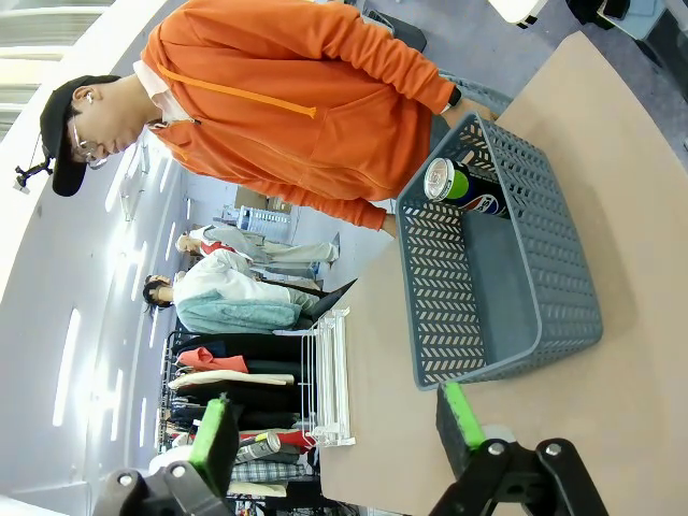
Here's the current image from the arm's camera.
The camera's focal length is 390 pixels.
1. Out of pixel (x=433, y=323) and pixel (x=70, y=32), which one is the farther away? Reply in plain English.
That would be pixel (x=70, y=32).
2. Out of pixel (x=340, y=445) and pixel (x=210, y=482), which one is the farther away? Reply in plain English.
That would be pixel (x=340, y=445).
3. Out of pixel (x=425, y=24) and pixel (x=507, y=490), which one is the farther away? Reply in plain English.
That would be pixel (x=425, y=24).
4. What's the range from the camera to pixel (x=424, y=23) in centimetres? Reply in plain English.
247.9 cm, roughly.
5. In three-dimensional space, how far apart are pixel (x=507, y=490) and pixel (x=70, y=32) in centimetres? Reply in plain English.
Somewhere around 444.8 cm.
6. Taking depth into account, what's the distance between pixel (x=424, y=23) and pixel (x=340, y=445) in centimetres? Reply in plain English.
About 280.7 cm, straight-line.
7. Determine the distance from pixel (x=425, y=24) to pixel (x=433, y=323). I need it in centimetres. Reply in plain English.
Just about 275.6 cm.
